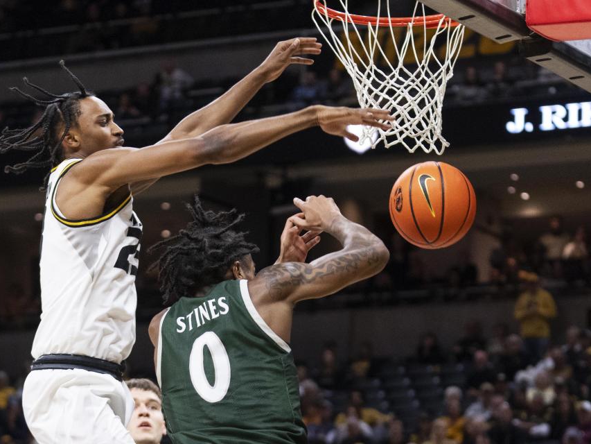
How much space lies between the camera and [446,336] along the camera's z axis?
1524 centimetres

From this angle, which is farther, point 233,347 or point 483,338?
point 483,338

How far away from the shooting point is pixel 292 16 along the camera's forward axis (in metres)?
17.0

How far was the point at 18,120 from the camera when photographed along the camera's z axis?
17.1 meters

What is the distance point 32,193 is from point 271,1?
512 cm

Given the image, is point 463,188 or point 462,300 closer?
point 463,188

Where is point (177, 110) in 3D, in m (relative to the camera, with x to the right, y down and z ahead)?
(-1.72, -1.61, 15.76)

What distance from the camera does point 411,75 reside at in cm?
586

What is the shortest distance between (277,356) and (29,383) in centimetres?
83

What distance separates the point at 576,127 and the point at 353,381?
4.19 metres

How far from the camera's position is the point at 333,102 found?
1427 cm

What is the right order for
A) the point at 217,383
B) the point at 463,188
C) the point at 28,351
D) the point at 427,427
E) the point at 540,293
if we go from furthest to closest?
the point at 28,351 → the point at 540,293 → the point at 427,427 → the point at 463,188 → the point at 217,383

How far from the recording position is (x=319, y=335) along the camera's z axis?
1589cm

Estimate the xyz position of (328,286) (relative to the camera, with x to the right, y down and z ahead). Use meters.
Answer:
(0.11, 0.21, 3.57)

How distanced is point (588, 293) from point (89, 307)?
11.7 meters

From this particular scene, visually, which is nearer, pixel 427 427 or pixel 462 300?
pixel 427 427

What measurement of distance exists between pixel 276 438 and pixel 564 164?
41.8ft

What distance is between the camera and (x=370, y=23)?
230 inches

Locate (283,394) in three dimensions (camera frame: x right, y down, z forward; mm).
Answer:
(-39, 564, 3560)

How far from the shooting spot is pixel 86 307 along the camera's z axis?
3.59 metres

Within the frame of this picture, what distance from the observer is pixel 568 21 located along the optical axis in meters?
4.43

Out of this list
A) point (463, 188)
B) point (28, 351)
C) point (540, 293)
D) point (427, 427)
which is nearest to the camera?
point (463, 188)

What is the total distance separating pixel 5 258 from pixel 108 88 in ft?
15.6
